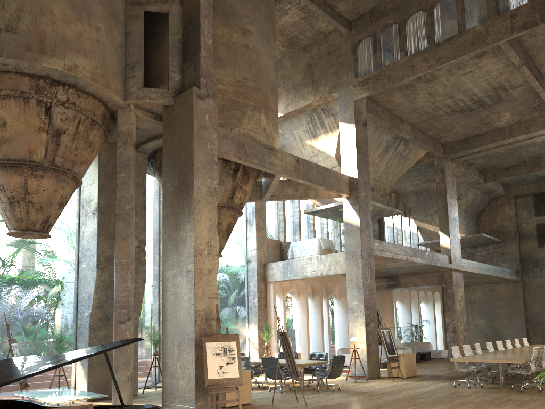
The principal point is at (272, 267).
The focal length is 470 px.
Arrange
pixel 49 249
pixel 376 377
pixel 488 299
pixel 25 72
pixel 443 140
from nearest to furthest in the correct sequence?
1. pixel 25 72
2. pixel 376 377
3. pixel 443 140
4. pixel 488 299
5. pixel 49 249

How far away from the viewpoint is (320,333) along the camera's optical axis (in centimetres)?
1955

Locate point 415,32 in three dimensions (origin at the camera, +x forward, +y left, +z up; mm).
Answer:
(14066, -4314, 7080)

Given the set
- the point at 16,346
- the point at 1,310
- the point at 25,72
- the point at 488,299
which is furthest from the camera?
the point at 1,310

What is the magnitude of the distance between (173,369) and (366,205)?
8.58 metres

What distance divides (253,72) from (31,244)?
44885 mm

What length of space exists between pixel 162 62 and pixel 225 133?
2730 millimetres

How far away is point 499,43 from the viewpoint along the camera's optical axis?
39.8 ft

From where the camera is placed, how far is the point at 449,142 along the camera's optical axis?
20.2m

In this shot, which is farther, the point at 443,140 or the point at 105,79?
the point at 443,140

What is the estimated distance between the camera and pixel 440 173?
20505mm

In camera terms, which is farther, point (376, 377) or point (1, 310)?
point (1, 310)

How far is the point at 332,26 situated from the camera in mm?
15646

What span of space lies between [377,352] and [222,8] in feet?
34.7

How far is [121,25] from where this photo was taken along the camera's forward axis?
9.71 m

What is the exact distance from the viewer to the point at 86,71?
28.8 feet

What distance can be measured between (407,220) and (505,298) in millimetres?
7208

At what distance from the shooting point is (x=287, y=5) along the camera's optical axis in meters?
14.5

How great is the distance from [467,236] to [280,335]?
18614mm

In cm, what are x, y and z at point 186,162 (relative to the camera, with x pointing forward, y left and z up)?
(938, 173, 212)

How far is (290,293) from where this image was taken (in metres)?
57.4

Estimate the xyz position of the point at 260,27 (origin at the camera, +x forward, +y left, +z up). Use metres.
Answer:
(12.60, 0.32, 6.47)

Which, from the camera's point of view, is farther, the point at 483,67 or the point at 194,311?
the point at 483,67
